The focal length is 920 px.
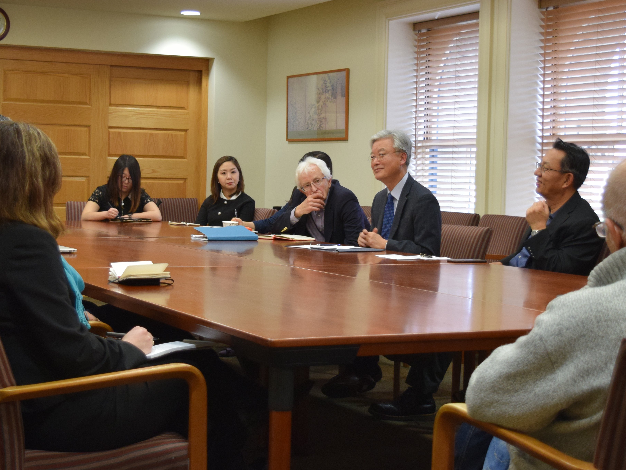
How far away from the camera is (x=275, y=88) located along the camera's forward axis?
30.9 ft

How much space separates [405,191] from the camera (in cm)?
484

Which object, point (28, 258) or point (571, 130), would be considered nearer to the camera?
point (28, 258)

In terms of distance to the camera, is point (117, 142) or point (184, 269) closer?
point (184, 269)

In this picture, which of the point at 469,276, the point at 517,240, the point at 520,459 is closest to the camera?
the point at 520,459

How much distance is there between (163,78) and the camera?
31.1 feet

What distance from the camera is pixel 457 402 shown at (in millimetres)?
3255

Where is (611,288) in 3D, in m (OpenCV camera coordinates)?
(0.51, 0.09, 1.57)

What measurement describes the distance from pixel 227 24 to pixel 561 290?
22.6ft

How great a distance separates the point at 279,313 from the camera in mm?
2436

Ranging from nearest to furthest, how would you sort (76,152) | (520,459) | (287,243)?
(520,459) < (287,243) < (76,152)

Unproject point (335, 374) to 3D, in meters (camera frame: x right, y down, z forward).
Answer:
(0.13, 0.78, 5.16)

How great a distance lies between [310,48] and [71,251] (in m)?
5.28

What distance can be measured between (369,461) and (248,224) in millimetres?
3066

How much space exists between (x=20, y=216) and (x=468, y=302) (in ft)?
4.44

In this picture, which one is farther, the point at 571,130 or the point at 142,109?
the point at 142,109

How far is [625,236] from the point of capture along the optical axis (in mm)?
1660

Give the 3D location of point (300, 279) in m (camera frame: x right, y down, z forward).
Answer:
(-0.04, 0.16, 3.25)

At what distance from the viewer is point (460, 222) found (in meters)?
6.69

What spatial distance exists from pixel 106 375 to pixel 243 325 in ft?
1.36

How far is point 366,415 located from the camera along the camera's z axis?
4.20 m

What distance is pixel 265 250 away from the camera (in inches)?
182

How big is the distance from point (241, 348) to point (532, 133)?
16.6ft
